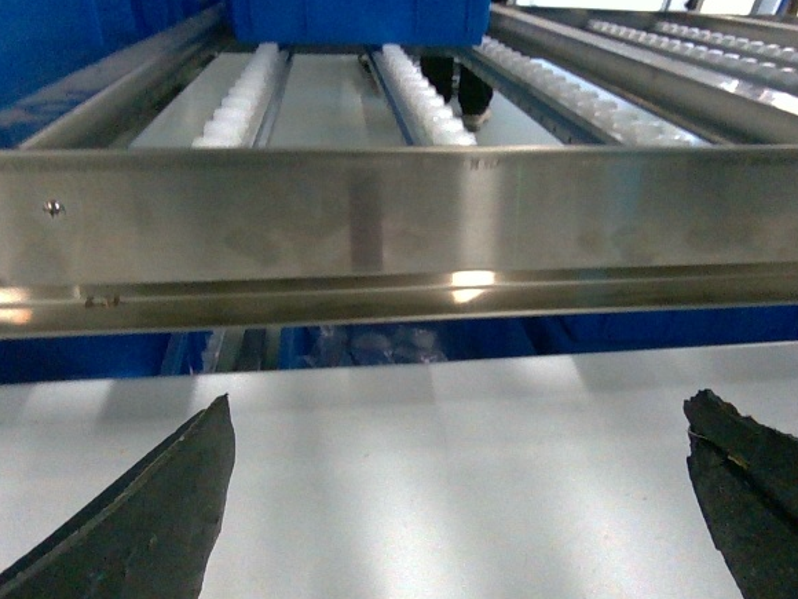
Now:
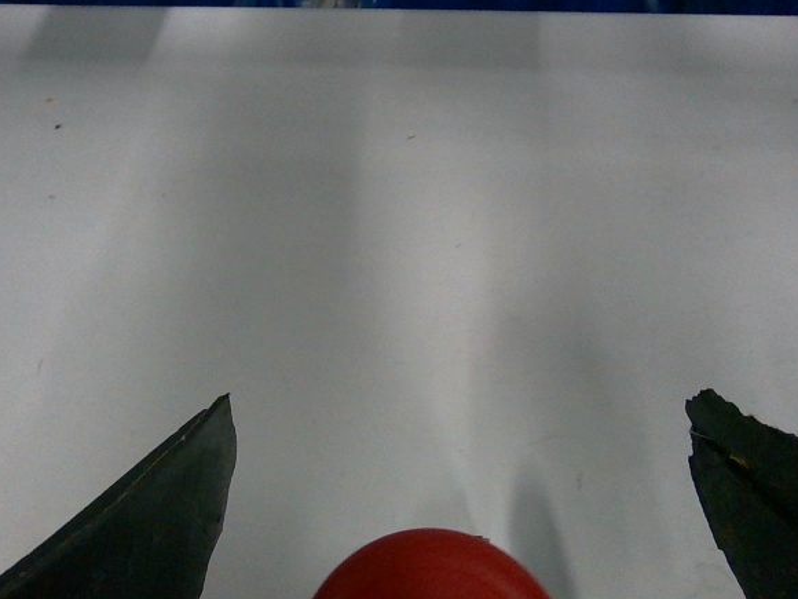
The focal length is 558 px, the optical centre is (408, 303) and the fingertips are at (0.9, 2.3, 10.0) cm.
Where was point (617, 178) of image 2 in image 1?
[489, 468]
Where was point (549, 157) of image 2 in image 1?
[450, 460]
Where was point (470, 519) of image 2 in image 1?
out of view
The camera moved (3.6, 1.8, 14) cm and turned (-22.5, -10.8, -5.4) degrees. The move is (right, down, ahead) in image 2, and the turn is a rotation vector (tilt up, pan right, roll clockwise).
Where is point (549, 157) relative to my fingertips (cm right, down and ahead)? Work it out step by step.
In image 1: (450, 460)
Lens distortion: small
With the camera's turn undone = (450, 460) rotated by (22.5, 10.8, 5.4) degrees = (552, 246)
Shift in y = 246 − 157 = 89 px
Pixels from centre = 246 − 303 = -57 px
Depth = (focal length × move down − pixels from centre × move ahead) / shift = (558 × 1.8 − (-57) × 14) / 89 = (1004.4 − (-798)) / 89 = 1802.4 / 89 = 20.3 cm
Right of the camera = (x − centre x) × depth / focal length = (549 − 408) × 20.3 / 558 = 5.1 cm
Down from the camera = (y − centre y) × depth / focal length = (157 − 303) × 20.3 / 558 = -5.3 cm
From the fingertips = (right, down, depth) − fingertips = (5.1, -5.3, 20.3) − (0.9, 2.3, 10.0) = (4.2, -7.6, 10.3) cm
Between the fingers? no
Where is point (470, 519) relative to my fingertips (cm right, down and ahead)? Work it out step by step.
In image 1: out of view, so can't triangulate
Estimated depth ≈ 14.1 cm
Right of the camera = (x − centre x) × depth / focal length = (470 − 408) × 14.1 / 558 = 1.6 cm
Down from the camera = (y − centre y) × depth / focal length = (519 − 303) × 14.1 / 558 = 5.5 cm
From the fingertips = (right, down, depth) − fingertips = (1.6, 5.5, 14.1) − (0.9, 2.3, 10.0) = (0.7, 3.2, 4.1) cm
Between the fingers? no
